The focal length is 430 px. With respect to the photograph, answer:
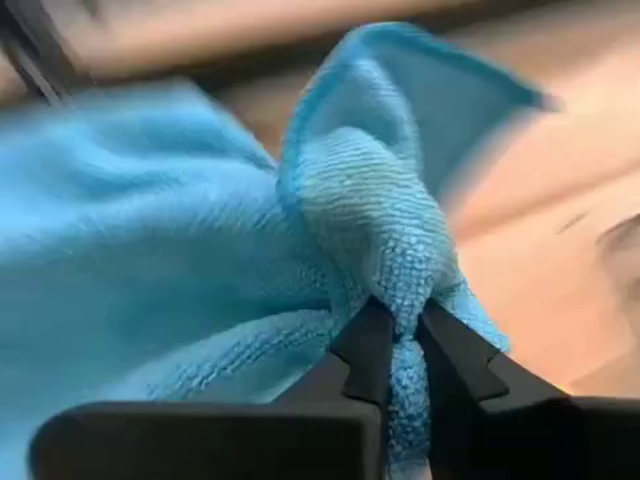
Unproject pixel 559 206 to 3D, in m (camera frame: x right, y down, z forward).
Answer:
(0.133, -0.019, 0.228)

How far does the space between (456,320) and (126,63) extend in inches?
7.43

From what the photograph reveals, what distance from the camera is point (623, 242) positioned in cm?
23.1

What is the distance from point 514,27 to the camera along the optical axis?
0.775ft

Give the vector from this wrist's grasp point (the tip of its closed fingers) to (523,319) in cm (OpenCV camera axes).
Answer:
(8.6, 2.2, 11.0)

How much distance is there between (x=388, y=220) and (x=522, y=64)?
0.198 m

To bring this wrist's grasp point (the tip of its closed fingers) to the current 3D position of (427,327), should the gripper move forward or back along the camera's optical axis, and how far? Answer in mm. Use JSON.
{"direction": "back", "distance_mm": 25}

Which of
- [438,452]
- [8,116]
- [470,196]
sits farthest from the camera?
[470,196]

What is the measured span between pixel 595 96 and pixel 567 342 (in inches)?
5.70

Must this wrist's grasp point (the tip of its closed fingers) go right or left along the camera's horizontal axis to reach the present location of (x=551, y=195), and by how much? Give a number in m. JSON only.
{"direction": "right", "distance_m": 0.108}

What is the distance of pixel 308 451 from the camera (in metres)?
0.035

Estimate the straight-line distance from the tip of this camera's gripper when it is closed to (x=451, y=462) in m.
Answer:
0.044

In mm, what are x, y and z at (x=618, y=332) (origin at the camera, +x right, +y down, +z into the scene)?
(167, 52, 224)

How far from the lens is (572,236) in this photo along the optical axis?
0.227 meters

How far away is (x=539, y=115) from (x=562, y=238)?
71 mm

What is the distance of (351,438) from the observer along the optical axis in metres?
0.034

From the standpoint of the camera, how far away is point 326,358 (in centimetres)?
7.2

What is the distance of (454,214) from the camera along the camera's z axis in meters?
0.220

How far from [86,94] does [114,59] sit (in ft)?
0.067

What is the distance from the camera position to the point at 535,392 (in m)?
0.058

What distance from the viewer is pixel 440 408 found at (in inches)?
2.82

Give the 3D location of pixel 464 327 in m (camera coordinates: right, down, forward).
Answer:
(0.028, 0.017, 0.082)

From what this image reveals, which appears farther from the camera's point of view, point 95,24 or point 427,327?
point 95,24

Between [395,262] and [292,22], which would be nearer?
[395,262]

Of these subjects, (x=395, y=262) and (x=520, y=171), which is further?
(x=520, y=171)

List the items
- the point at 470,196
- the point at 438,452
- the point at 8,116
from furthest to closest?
the point at 470,196 > the point at 8,116 > the point at 438,452
